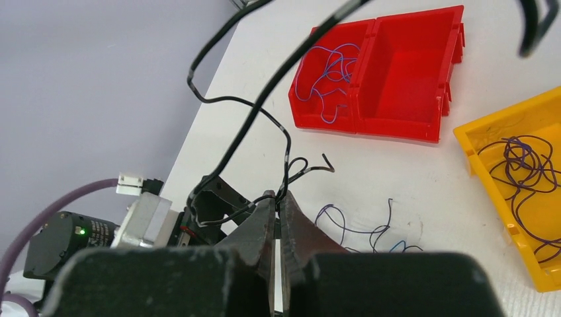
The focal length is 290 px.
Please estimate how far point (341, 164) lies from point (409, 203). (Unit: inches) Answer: 5.0 in
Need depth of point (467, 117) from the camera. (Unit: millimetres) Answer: 399 mm
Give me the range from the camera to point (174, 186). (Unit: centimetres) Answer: 72.5 cm
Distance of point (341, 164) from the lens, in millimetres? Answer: 486 mm
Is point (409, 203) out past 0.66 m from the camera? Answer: no
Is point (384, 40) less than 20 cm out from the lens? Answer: no
